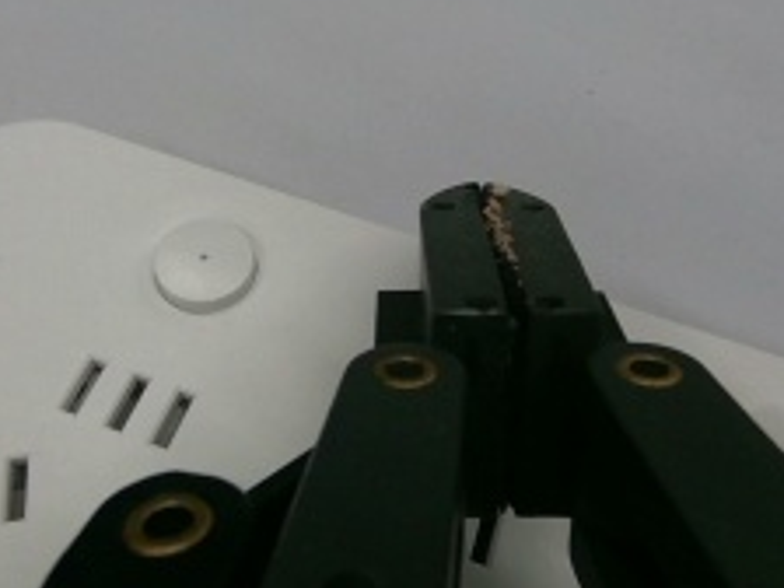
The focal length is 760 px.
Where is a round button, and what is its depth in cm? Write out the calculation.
Position in the image: (204, 260)
Endpoints: (152, 267), (257, 267)
Size in pixels = 257 - 152 = 105 px
Actual size ≈ 1.5 cm
Depth = focal length * actual size / size in pixels = 760 * 1.5 / 105 = 10.9 cm
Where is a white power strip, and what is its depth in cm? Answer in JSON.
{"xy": [26, 397], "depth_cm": 9.7}
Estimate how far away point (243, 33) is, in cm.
18.5
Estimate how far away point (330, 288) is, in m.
0.111
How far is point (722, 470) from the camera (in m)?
0.058
